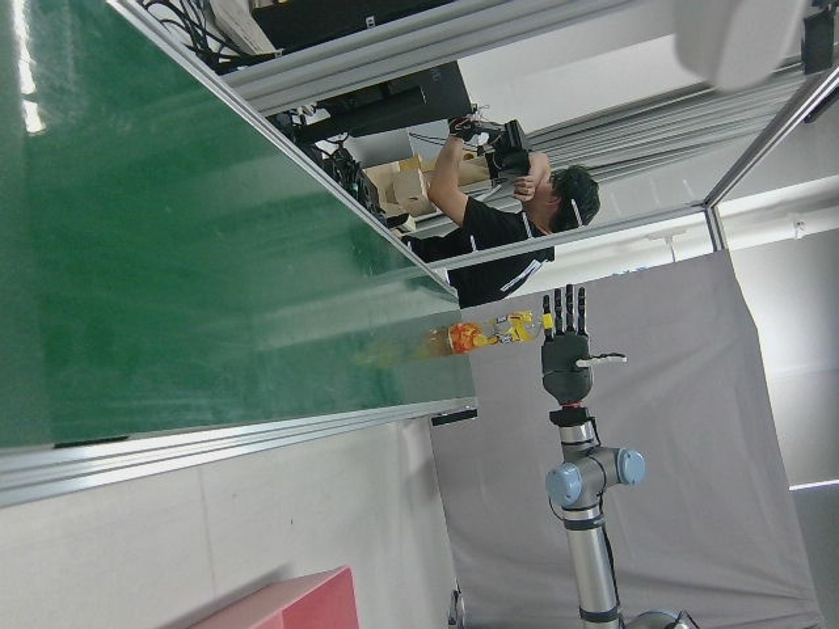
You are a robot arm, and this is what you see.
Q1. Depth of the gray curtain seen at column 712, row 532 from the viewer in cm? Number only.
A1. 157.5

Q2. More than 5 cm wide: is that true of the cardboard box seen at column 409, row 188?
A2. yes

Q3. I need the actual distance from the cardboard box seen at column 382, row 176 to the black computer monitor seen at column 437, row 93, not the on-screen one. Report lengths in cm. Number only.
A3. 70.1

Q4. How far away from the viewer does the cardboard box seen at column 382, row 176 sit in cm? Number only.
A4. 202.3

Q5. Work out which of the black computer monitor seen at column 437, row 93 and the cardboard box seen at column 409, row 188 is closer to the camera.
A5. black computer monitor

